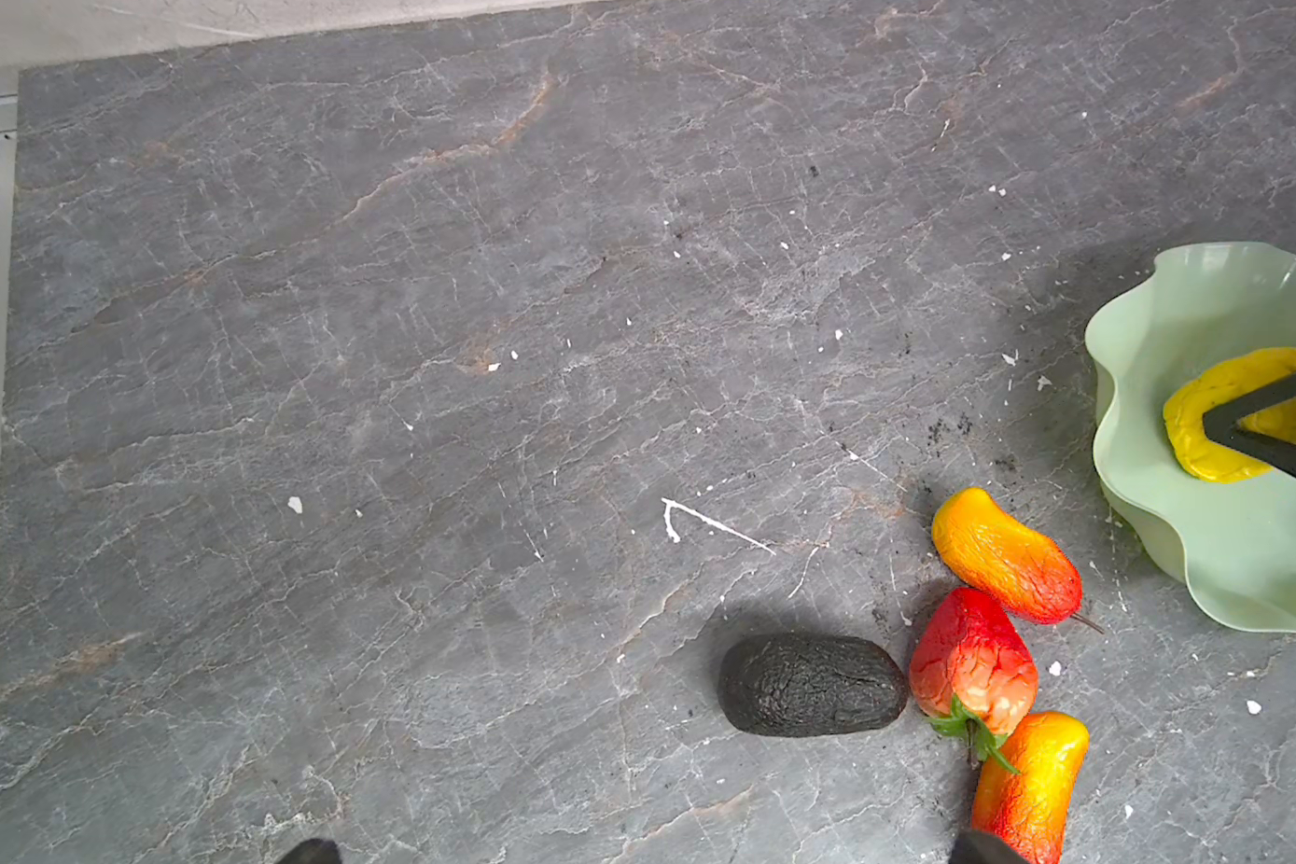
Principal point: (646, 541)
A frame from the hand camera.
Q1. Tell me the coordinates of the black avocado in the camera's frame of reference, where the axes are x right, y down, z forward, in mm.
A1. (80, 73, 308)

